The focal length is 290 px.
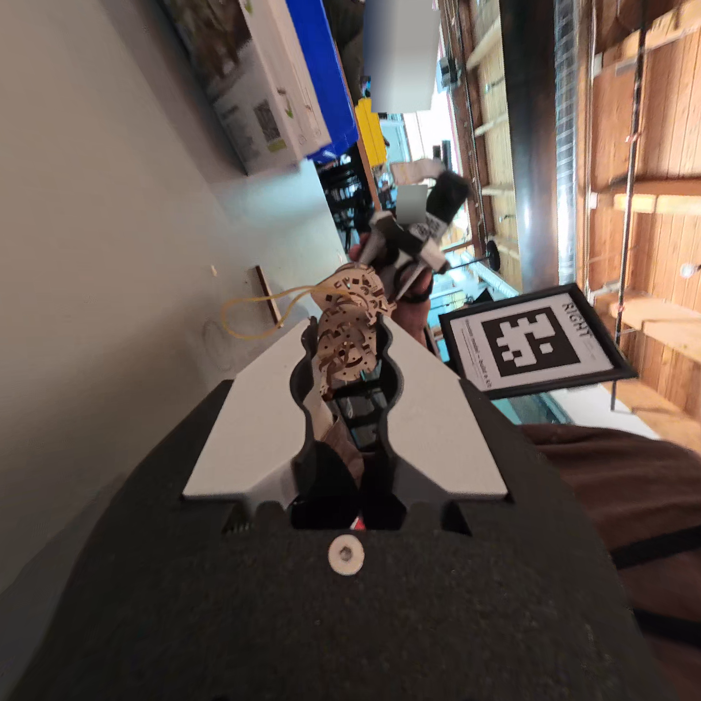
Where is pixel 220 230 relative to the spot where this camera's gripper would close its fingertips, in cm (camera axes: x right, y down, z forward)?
(-9.0, -6.8, 5.0)

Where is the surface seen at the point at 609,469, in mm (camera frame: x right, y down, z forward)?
(310, 143, 352)

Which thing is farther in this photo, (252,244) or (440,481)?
(252,244)

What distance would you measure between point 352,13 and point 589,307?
2037 millimetres

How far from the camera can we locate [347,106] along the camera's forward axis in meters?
0.377

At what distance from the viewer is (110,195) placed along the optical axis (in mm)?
126

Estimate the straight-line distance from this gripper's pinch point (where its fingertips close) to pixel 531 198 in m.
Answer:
4.601

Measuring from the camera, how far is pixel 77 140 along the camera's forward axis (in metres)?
0.119

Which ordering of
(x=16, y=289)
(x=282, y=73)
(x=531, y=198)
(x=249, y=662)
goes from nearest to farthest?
(x=249, y=662) < (x=16, y=289) < (x=282, y=73) < (x=531, y=198)

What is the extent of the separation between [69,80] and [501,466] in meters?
0.213

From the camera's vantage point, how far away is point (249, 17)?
0.178 m

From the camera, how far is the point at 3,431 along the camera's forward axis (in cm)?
7.7

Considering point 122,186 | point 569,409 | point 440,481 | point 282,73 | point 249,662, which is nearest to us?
point 249,662

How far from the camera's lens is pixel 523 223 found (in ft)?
12.821

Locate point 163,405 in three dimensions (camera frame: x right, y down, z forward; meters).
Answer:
(-0.079, 0.023, 0.124)

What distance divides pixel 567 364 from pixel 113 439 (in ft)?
2.353

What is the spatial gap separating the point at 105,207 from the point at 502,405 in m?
5.237

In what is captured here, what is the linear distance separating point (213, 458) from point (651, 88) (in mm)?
4657

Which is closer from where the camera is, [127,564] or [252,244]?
[127,564]

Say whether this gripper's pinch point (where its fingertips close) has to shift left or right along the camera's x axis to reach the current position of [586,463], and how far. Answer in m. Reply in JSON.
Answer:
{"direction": "right", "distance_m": 0.296}

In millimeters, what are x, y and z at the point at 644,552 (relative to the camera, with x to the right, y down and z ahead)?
(273, 188, 273)

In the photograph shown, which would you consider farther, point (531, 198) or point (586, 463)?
point (531, 198)

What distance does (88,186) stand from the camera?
0.118m

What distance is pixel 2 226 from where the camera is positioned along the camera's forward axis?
0.289 feet

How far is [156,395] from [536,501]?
0.443 feet

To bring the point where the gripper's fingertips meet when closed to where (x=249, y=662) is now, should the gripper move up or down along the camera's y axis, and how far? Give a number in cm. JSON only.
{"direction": "down", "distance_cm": 5.6}

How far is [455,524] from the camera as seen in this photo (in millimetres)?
64
